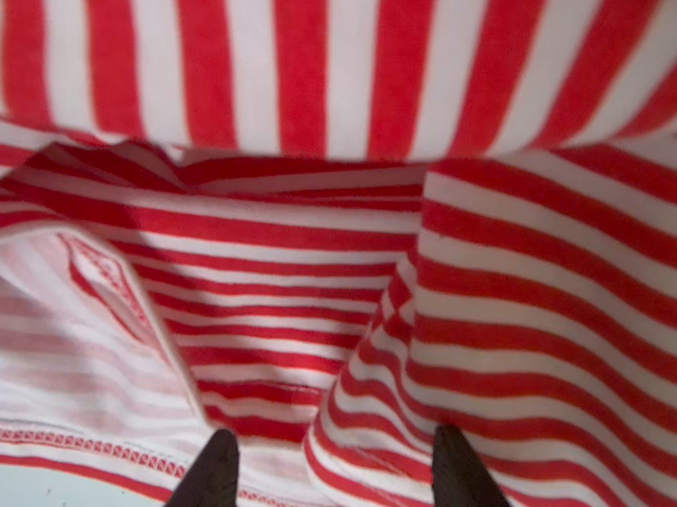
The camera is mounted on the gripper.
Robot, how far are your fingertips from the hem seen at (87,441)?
approx. 90 mm
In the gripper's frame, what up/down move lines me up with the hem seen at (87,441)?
down by 40 mm
